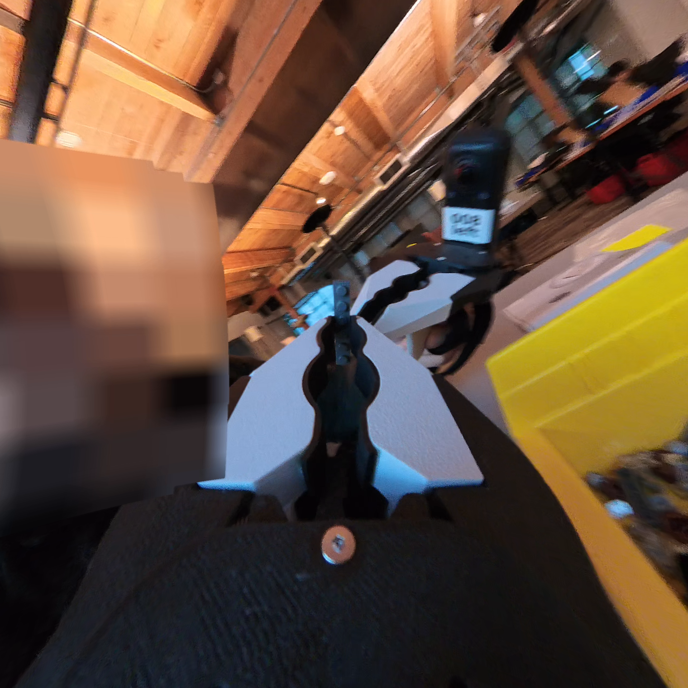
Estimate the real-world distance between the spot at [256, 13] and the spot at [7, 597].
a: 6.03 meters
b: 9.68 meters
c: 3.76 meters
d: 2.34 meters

c

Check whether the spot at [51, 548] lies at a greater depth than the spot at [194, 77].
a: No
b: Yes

a

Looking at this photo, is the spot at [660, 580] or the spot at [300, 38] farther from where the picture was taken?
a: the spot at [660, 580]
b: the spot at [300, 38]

b

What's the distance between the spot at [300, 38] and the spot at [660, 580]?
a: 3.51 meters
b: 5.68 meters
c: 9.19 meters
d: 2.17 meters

a

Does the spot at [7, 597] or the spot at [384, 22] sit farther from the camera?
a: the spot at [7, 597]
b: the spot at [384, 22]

b

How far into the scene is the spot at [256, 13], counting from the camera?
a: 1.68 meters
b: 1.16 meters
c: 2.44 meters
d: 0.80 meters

c

